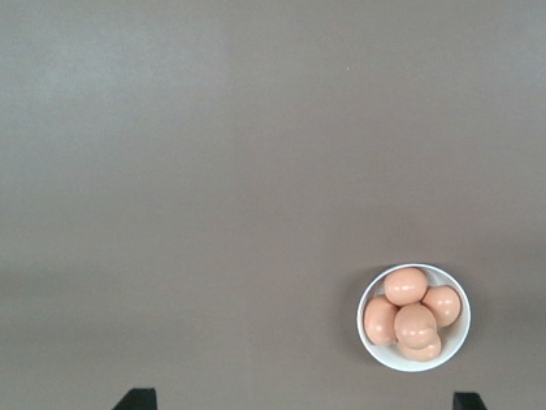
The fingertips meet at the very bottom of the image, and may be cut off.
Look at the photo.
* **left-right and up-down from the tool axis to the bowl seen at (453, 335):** right: 134 mm; down: 108 mm
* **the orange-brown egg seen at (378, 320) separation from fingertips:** 366 mm
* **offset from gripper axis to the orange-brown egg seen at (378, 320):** right: 52 mm; down: 87 mm
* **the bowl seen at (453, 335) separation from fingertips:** 405 mm
